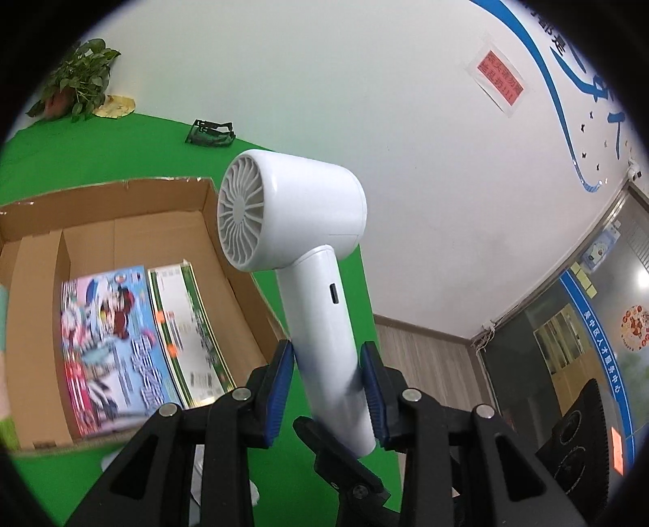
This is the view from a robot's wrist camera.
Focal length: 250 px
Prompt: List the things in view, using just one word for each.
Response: Hairdryer, box, books, plant, glasses, table, gripper, wall, door, speaker, floor

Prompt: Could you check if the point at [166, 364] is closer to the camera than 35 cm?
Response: Yes

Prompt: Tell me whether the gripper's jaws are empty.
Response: No, they are holding something white.

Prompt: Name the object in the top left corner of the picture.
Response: A potted plant

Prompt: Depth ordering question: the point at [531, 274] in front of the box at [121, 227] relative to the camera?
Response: No

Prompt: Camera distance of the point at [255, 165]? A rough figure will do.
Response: 9 cm

